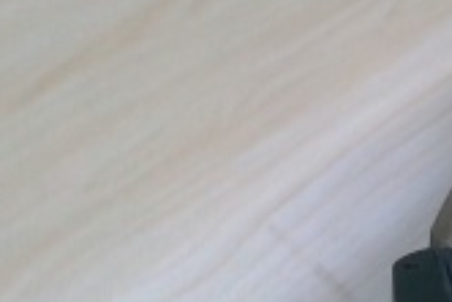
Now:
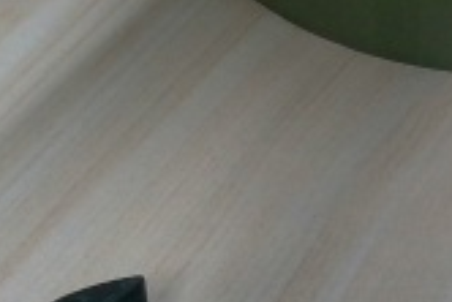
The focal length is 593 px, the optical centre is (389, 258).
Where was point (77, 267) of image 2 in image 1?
out of view
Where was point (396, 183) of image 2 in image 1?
out of view
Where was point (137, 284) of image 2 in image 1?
on the gripper
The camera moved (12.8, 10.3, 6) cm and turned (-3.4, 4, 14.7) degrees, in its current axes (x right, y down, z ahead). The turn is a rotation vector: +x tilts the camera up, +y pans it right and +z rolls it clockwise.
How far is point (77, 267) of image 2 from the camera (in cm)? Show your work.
In image 1: out of view, so can't triangulate
Depth ~ 10.8 cm
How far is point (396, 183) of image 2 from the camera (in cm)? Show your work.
In image 1: out of view, so can't triangulate
Depth ~ 11.6 cm
